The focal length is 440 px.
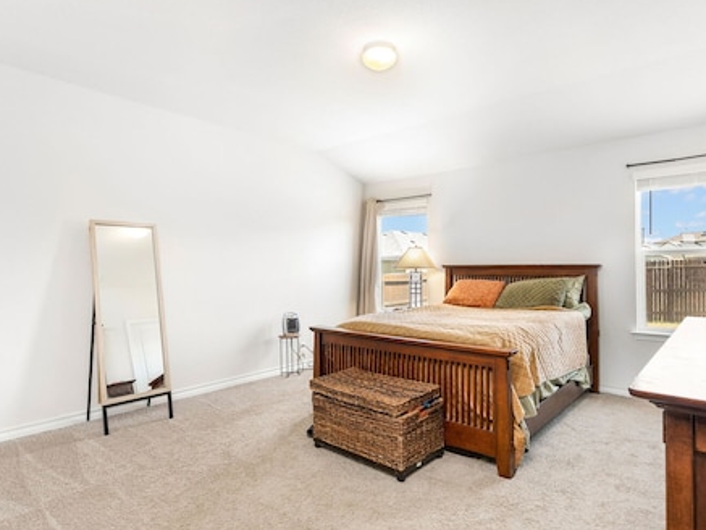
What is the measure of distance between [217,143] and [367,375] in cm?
268

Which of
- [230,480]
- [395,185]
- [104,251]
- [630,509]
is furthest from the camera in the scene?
[395,185]

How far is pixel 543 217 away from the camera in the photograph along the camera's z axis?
4245 mm

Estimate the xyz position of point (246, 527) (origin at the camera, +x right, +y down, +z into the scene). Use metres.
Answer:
(-0.47, 1.16, 1.93)

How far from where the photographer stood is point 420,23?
105 inches

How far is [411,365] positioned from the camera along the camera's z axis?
286 cm

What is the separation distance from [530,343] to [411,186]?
303 cm

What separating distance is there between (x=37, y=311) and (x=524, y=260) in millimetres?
4167

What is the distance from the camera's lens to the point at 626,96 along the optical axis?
3.25 m

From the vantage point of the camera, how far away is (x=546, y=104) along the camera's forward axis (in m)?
3.51

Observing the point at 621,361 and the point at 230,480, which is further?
the point at 621,361

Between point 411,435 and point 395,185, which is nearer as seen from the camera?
point 411,435

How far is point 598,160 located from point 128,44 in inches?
153

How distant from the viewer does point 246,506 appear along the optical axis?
2103mm

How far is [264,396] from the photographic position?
12.7 feet

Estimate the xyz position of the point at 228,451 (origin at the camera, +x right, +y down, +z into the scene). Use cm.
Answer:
(-77, 117, 273)

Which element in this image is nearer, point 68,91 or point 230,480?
point 230,480

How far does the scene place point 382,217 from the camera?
558 centimetres

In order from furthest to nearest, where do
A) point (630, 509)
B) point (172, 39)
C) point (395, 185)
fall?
point (395, 185), point (172, 39), point (630, 509)

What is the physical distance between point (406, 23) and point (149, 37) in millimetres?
1653

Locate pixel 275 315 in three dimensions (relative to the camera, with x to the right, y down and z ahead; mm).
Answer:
(-814, 543, 4659)

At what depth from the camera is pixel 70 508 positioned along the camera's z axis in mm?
2131

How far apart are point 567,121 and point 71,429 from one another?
4569 mm
